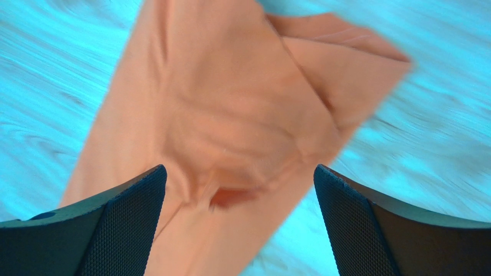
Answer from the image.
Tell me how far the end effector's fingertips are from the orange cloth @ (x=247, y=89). 102 millimetres
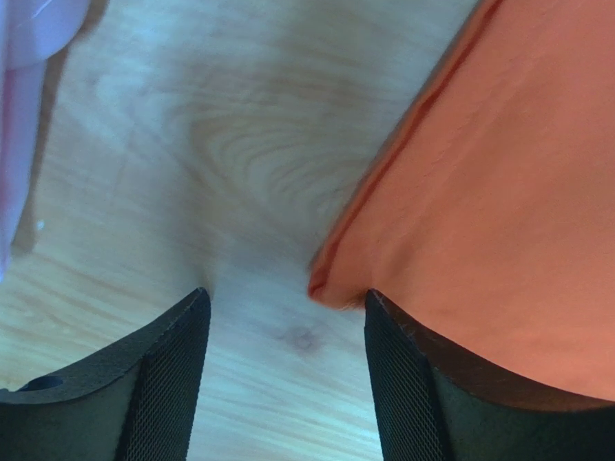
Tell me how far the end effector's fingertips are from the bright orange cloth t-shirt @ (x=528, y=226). 81 millimetres
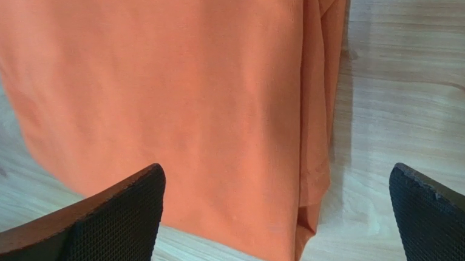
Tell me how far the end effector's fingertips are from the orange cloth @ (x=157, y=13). 97 millimetres
